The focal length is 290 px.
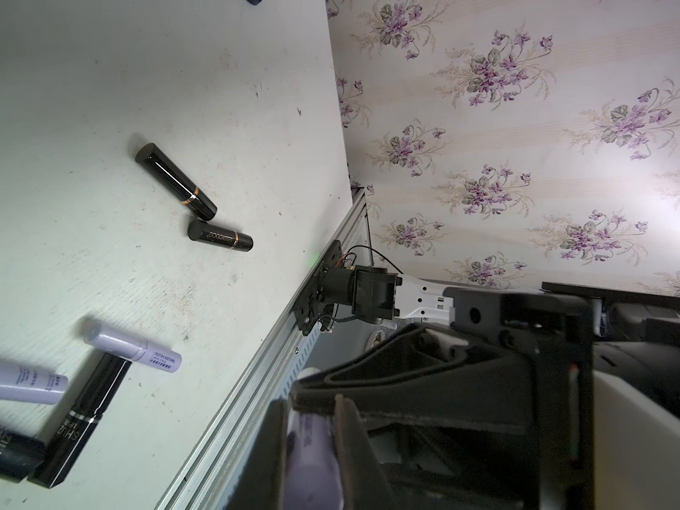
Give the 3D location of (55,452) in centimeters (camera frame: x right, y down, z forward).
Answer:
(-18.1, 11.8, 16.7)

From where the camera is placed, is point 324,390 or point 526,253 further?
point 526,253

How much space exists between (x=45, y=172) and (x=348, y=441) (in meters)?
0.228

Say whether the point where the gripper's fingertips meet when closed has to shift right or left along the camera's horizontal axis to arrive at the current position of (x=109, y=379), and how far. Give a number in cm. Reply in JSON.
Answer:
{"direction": "left", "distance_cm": 15.8}

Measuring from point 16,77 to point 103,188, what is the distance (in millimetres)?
71

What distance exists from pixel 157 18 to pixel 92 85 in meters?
0.086

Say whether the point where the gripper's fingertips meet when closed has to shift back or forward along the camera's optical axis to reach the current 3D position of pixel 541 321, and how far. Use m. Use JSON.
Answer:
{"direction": "forward", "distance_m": 0.022}

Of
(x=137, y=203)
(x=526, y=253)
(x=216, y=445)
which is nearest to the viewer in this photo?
(x=137, y=203)

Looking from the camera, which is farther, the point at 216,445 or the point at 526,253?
the point at 526,253

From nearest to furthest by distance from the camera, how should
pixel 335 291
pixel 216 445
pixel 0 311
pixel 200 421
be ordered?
pixel 0 311 < pixel 200 421 < pixel 216 445 < pixel 335 291

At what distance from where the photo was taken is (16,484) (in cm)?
16.2

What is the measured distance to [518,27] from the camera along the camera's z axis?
0.529 meters

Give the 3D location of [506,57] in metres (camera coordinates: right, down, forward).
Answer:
(0.305, -0.342, 0.555)

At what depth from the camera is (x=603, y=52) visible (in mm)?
519

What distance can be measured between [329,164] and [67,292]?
0.456 m

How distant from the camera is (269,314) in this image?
0.404 meters

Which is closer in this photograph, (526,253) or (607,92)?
(607,92)

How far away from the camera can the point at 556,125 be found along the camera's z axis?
1.934ft

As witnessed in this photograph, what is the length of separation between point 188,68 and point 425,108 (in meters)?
0.521

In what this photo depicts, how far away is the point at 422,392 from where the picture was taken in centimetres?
10.1

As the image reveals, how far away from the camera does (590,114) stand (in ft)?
1.861

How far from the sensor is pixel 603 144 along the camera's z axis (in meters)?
0.585

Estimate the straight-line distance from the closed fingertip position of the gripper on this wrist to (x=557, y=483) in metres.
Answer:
0.084

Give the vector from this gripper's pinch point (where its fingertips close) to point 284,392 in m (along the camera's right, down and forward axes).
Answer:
(-0.083, 0.157, 0.359)

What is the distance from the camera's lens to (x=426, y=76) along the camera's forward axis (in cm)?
60.5

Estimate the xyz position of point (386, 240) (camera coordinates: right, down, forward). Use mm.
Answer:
(130, -39, 849)

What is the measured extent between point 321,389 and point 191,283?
0.722ft
